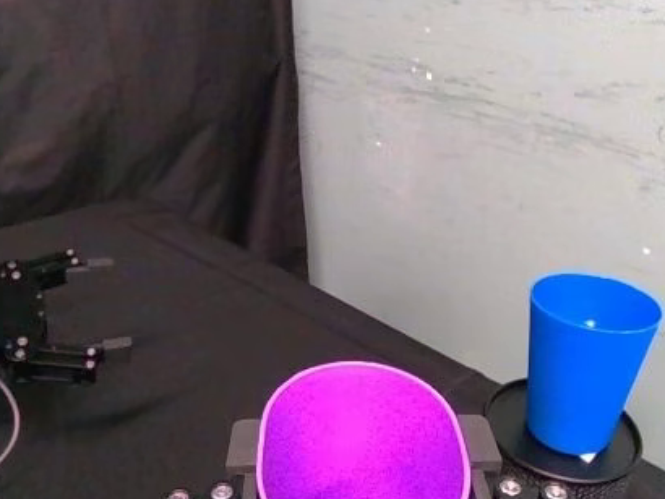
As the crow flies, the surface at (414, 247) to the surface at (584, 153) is 307 millimetres.
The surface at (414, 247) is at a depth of 956 millimetres.
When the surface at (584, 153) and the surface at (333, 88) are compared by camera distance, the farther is the surface at (333, 88).
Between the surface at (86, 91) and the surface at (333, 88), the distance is 367 millimetres.
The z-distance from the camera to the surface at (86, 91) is 814 millimetres.
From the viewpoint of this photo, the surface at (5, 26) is 727 millimetres away.
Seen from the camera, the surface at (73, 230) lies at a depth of 809 millimetres.
